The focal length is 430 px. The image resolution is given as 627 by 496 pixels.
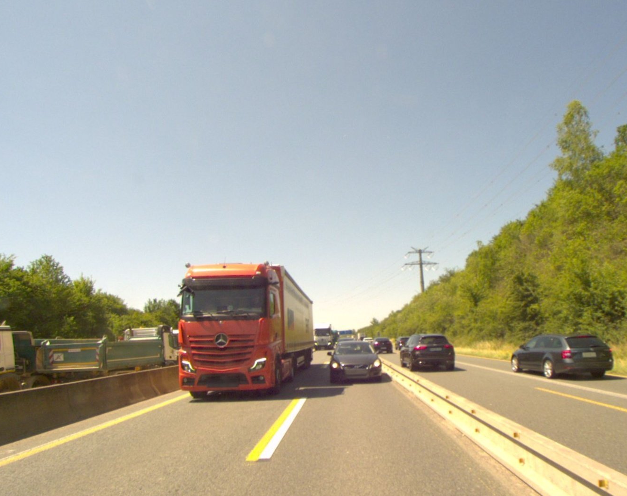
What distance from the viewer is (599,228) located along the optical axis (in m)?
26.8

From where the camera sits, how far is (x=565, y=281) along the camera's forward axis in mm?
26537

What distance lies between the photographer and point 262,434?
718cm

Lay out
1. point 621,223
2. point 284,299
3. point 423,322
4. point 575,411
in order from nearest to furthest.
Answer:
1. point 575,411
2. point 284,299
3. point 621,223
4. point 423,322

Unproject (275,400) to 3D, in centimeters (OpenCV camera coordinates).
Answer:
(-107, 425, 1149)

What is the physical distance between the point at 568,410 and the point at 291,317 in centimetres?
969

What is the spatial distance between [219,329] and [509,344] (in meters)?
27.0

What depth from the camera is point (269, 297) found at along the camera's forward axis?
11.7 metres

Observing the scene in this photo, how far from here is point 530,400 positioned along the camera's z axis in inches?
369

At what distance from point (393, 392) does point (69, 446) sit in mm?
8144

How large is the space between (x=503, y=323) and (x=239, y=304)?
89.0ft

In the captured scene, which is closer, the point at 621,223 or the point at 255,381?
the point at 255,381

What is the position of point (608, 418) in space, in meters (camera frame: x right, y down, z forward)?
(5.51, 3.12, 7.14)

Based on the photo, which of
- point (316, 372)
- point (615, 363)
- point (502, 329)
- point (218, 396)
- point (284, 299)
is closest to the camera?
point (615, 363)

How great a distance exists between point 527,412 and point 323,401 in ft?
16.4

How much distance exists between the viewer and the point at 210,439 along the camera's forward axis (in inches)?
279

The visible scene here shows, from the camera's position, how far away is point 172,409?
418 inches

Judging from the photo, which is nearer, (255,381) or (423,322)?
(255,381)

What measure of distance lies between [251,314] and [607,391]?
31.7ft

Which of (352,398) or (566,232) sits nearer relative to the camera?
(352,398)

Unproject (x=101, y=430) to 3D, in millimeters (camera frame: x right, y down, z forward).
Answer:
(-4283, 3670, 8378)

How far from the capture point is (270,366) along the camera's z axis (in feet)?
36.4

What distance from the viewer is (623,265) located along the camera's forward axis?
19.5 metres
